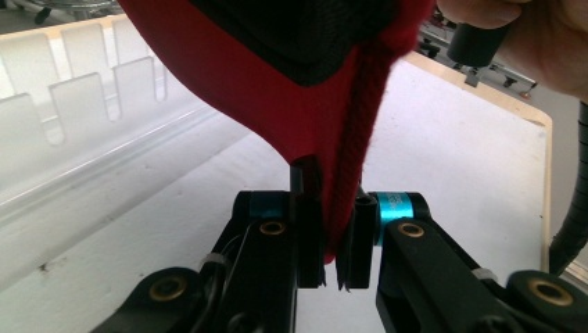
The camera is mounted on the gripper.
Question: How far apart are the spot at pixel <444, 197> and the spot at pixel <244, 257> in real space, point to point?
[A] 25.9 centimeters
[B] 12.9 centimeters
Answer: [A] 25.9 centimeters

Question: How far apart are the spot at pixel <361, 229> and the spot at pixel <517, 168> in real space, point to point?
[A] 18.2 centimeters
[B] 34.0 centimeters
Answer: [B] 34.0 centimeters

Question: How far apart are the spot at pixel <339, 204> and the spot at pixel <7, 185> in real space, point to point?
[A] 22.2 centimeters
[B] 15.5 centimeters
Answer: [A] 22.2 centimeters

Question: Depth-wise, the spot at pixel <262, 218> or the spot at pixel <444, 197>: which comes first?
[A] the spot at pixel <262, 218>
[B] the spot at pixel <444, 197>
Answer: [A] the spot at pixel <262, 218>

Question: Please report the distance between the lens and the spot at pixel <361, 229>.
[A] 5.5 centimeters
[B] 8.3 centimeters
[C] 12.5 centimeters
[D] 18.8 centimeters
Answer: [B] 8.3 centimeters

